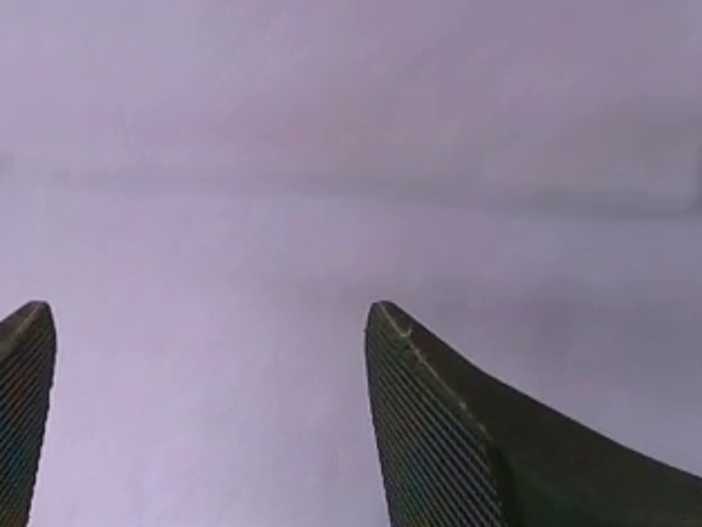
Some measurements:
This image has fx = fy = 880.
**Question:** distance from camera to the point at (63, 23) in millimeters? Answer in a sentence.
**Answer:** The camera is separated from the point at (63, 23) by 255 mm.

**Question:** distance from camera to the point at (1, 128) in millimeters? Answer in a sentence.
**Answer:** The camera is separated from the point at (1, 128) by 270 mm.

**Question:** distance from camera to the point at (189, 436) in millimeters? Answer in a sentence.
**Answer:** The camera is separated from the point at (189, 436) by 256 mm.

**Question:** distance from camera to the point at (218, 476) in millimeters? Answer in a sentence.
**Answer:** The camera is separated from the point at (218, 476) by 254 mm.

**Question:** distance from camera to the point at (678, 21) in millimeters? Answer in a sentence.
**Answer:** The camera is separated from the point at (678, 21) by 192 mm.

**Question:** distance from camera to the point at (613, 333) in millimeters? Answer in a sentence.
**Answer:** The camera is separated from the point at (613, 333) by 206 mm.

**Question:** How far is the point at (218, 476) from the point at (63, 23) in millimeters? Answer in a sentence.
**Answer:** The 3D distance between the point at (218, 476) and the point at (63, 23) comes to 142 mm.

